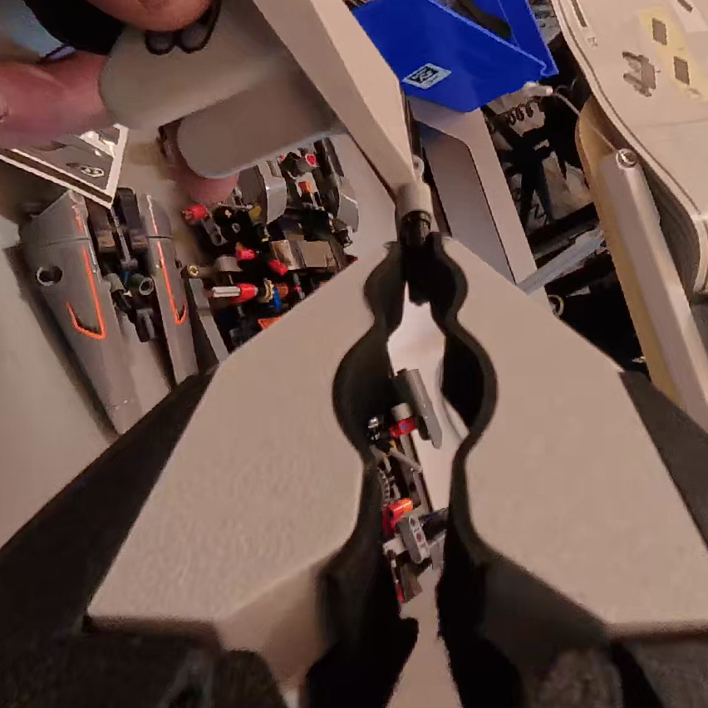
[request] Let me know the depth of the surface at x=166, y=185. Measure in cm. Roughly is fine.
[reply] Approximately 36 cm.
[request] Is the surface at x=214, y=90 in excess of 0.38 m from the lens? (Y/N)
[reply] N.
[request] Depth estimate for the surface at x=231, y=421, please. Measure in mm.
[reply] Approximately 88 mm.
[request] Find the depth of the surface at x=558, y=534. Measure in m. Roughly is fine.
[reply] Approximately 0.07 m.
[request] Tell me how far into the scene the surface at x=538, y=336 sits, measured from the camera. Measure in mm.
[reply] Approximately 100 mm.
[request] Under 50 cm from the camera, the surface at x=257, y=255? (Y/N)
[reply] Y.
